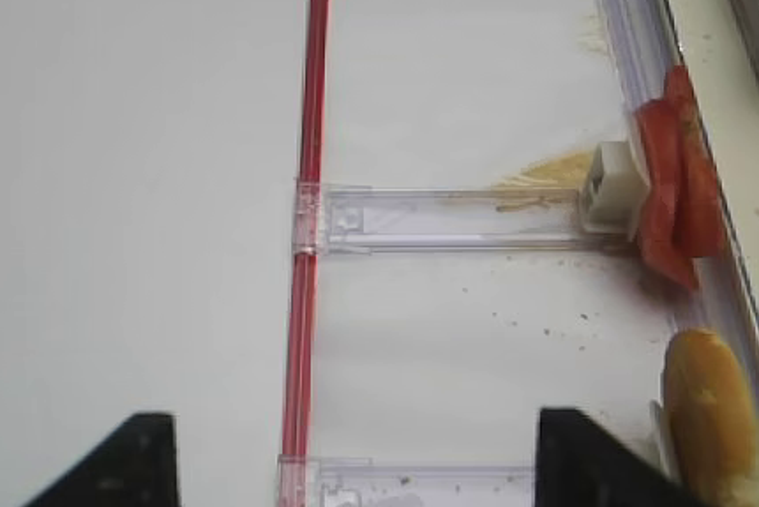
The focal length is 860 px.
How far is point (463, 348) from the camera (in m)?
0.37
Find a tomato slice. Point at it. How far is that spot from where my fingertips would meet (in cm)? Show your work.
Where the fingertips would meet: pixel (358, 471), depth: about 12.1 cm
Tomato slice: pixel (657, 119), depth: about 37.2 cm
Ahead = object depth - fingertip depth = 37.2 - 12.1 = 25.1 cm
Right of the fingertips: about 13.0 cm
Down from the fingertips: about -9.3 cm
Total distance = sqrt(ahead^2 + right^2 + down^2) = sqrt(25.1^2 + 13.0^2 + (-9.3)^2) = 29.8 cm
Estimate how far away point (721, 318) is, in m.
0.37
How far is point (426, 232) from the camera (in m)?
0.41
